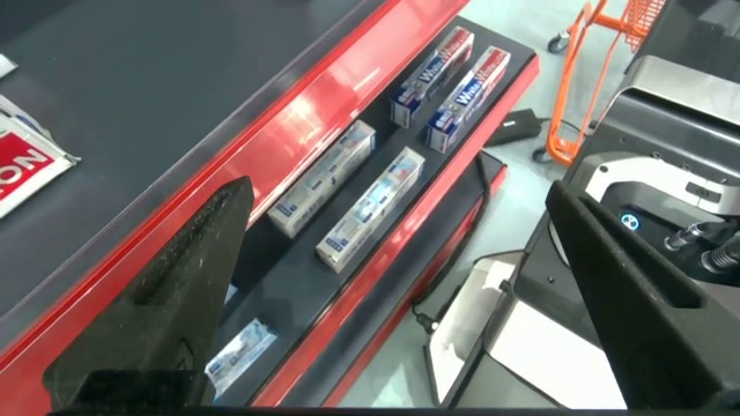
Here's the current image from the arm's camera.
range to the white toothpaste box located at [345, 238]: 576 millimeters
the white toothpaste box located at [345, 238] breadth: 50 millimeters
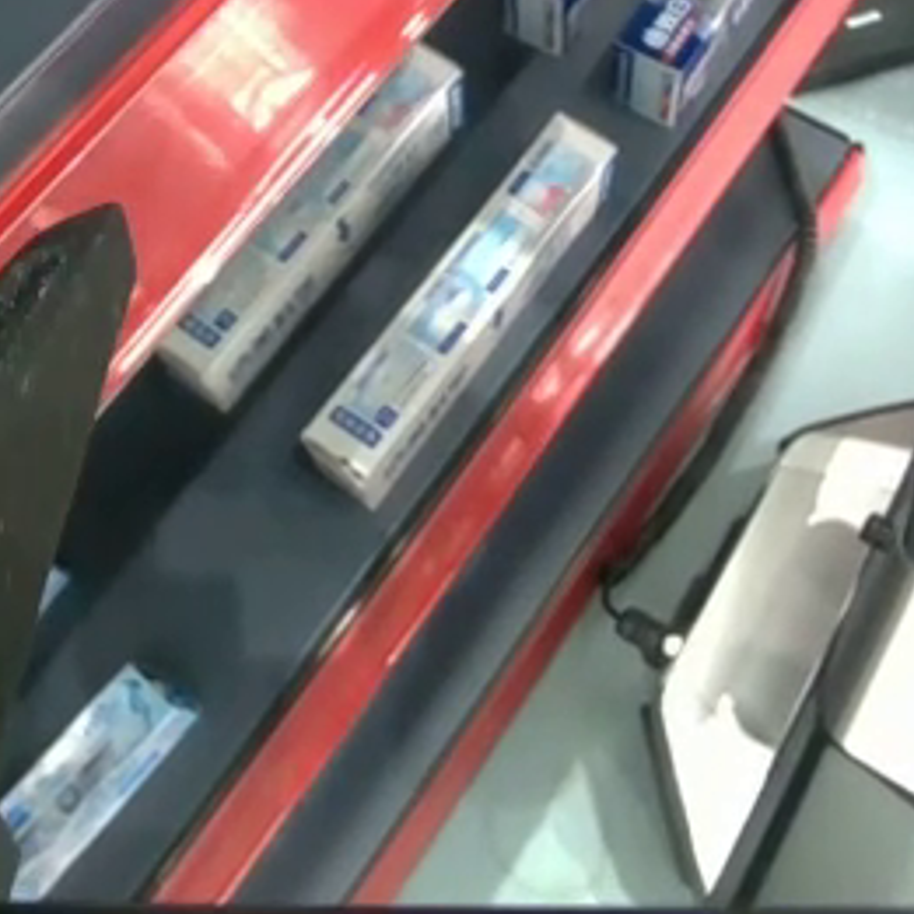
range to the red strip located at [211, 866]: 554 millimeters
